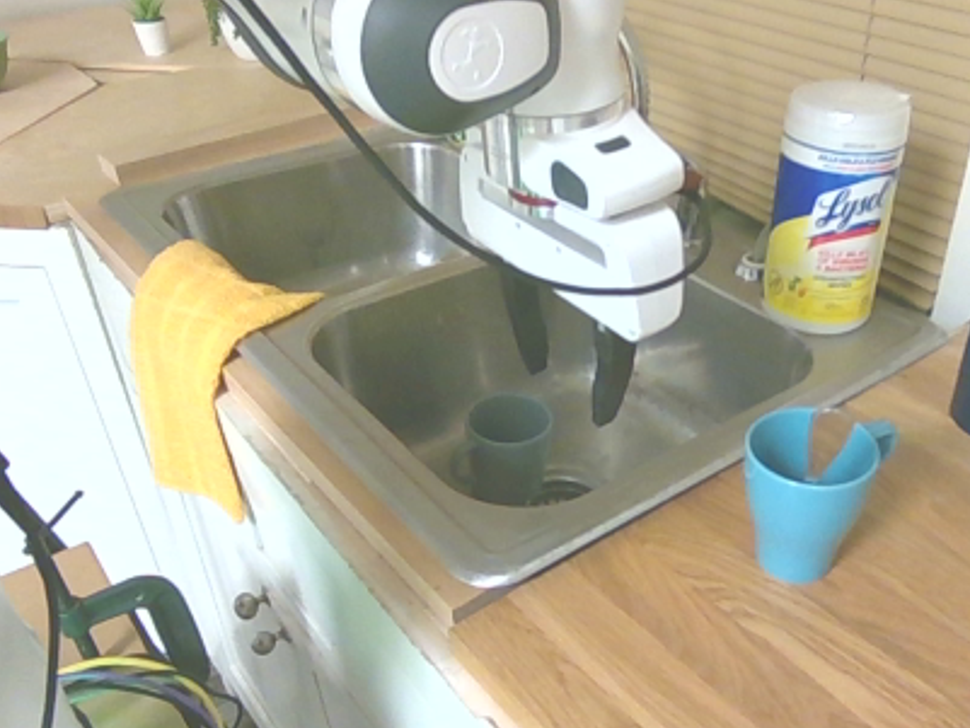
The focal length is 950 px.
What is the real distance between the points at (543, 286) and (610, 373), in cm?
9.8
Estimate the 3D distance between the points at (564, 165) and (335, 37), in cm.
13.6
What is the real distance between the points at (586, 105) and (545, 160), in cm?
3.8
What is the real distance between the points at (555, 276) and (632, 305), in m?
0.082
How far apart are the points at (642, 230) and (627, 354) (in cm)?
11.1
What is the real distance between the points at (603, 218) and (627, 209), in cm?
1.5
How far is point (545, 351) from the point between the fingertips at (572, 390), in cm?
4.2
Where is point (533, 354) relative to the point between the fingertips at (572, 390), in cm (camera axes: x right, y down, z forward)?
-2.9, -2.8, 1.5
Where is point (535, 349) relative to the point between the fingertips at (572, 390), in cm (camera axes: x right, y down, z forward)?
-2.7, -3.1, 1.4
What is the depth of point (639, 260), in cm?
53.7
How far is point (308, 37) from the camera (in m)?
0.476
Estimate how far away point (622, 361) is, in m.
0.628
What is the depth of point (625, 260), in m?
0.532
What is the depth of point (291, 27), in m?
0.486
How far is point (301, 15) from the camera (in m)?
0.476
